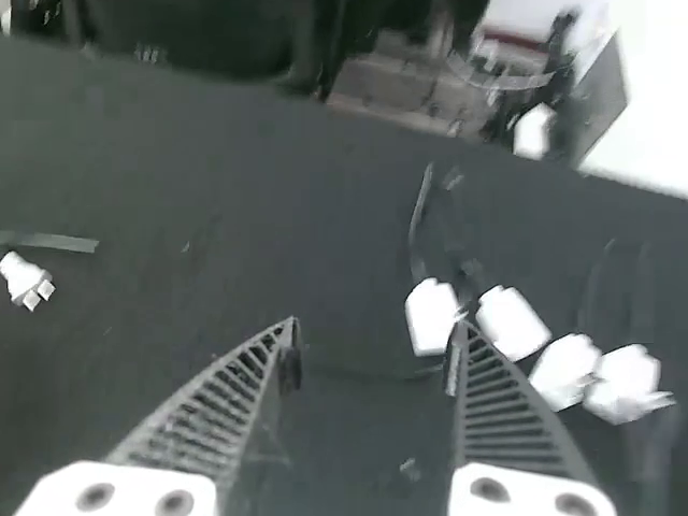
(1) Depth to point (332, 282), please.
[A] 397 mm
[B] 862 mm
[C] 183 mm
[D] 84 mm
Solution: A
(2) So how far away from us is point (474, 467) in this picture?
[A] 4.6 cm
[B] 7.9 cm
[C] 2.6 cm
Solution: B
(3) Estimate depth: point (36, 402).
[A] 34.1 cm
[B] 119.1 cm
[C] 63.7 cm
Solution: A
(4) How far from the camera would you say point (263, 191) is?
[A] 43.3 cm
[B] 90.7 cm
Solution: A
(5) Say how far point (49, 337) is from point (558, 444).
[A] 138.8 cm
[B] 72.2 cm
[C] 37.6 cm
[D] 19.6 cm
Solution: C
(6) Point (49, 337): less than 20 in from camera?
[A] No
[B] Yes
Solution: B
